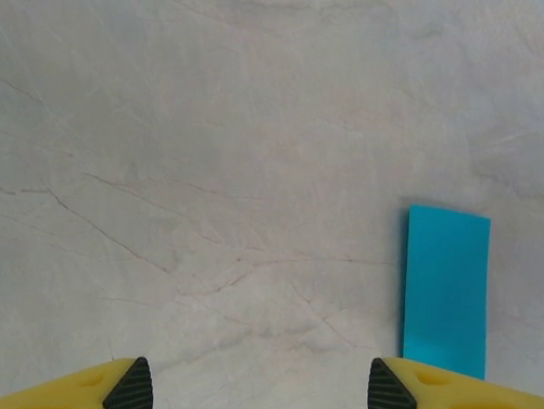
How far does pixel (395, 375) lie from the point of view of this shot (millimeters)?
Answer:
78 mm, roughly.
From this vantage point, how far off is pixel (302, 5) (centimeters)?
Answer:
Maybe 25.7 cm.
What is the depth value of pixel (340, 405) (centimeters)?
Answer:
Its depth is about 23.9 cm.
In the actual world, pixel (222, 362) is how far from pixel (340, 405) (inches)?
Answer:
I'd say 3.2 in.
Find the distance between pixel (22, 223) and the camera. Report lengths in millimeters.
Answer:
161 mm or so.
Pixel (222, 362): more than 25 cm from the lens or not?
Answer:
no
